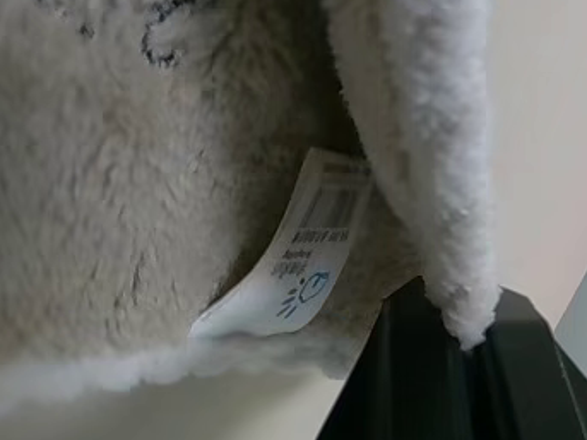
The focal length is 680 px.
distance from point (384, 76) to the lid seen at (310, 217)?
I don't see the lid anywhere in the frame.
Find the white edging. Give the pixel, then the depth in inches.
(421, 72), 2.5 inches
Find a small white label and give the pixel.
(290, 271)
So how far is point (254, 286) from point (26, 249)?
Around 1.2 inches, point to point.
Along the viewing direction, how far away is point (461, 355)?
About 2.7 inches.
